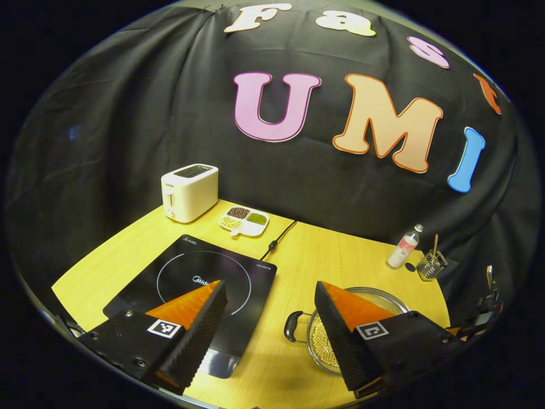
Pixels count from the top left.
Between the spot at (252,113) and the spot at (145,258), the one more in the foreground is the spot at (145,258).
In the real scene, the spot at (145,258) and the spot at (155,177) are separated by 49 centimetres, point to point.
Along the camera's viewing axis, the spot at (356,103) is 41 centimetres out.
